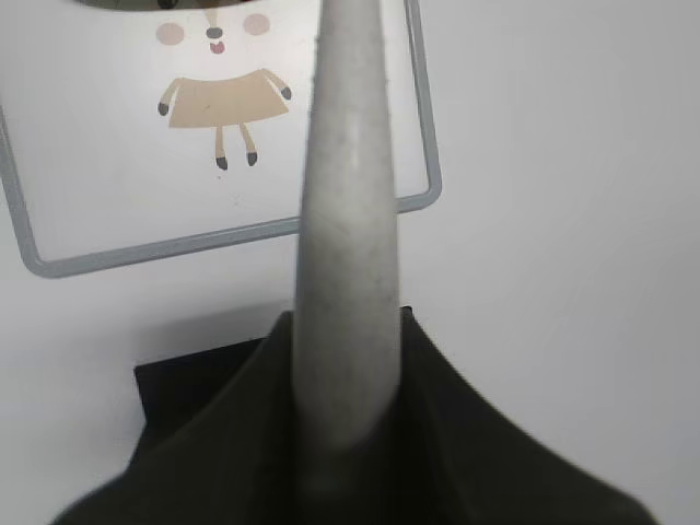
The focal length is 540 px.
Check whether the distance from the camera to point 159,18 is below 660 millimeters. Return JSON. -> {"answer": true}
Determine whether point 369,206 or point 469,346 is closer to the camera. Return JSON. -> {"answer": "point 369,206"}
how far past point 59,34 is point 529,336, depth-wise
In mm, please. Return JSON. -> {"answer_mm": 63}
What's the depth of point 49,58 in this frame? In mm, please. Return JSON. -> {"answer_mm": 265}
